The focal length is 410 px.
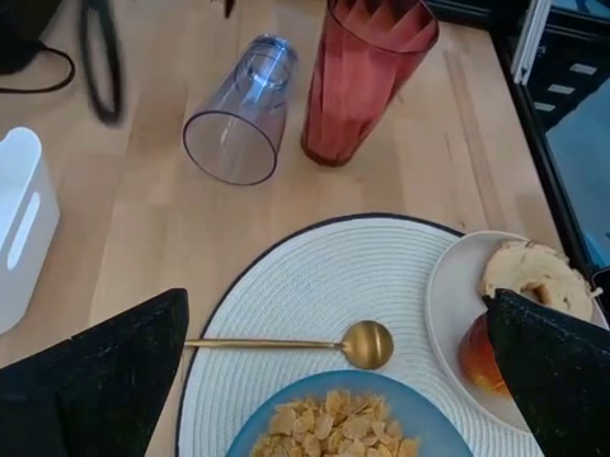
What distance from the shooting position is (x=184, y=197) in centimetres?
38.0

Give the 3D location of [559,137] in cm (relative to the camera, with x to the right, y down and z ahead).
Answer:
(115.0, -41.0, 187.6)

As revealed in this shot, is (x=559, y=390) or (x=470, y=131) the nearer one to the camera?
(x=559, y=390)

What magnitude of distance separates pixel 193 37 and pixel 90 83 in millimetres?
136

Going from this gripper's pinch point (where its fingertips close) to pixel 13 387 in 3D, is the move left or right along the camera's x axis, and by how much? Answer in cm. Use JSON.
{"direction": "left", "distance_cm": 4.9}

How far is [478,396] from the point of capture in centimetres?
34.4

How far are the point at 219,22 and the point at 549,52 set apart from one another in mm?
548

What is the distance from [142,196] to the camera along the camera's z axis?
37.0 centimetres

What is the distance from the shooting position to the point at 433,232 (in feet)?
1.392

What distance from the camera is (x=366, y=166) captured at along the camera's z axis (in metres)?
0.451

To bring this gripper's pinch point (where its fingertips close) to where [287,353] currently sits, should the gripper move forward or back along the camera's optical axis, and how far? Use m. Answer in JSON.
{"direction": "forward", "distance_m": 0.221}

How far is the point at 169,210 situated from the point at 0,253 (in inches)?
5.73

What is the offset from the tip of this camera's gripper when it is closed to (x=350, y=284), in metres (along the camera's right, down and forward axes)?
(0.033, 0.031, 0.264)

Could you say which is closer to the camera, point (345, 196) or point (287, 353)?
point (287, 353)

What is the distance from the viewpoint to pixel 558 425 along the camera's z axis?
81mm

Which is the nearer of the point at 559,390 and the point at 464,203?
the point at 559,390

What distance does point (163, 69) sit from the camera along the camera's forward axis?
0.450 metres

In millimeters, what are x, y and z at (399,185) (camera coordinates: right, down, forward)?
(102, -46, 449)

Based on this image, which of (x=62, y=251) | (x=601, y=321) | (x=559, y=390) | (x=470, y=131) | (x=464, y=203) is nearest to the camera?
(x=559, y=390)

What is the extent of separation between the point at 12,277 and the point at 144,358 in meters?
0.243

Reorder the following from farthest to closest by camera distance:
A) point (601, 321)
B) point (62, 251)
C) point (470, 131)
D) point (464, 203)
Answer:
point (470, 131) → point (464, 203) → point (601, 321) → point (62, 251)

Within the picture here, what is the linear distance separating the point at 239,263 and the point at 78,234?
0.137 meters

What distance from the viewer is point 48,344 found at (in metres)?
0.295

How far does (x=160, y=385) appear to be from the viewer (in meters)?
0.090

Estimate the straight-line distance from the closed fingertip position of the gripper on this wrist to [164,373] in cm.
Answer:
4.5

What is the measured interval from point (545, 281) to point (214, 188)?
329mm

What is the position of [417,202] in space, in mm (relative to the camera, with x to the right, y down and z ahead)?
(120, -28, 444)
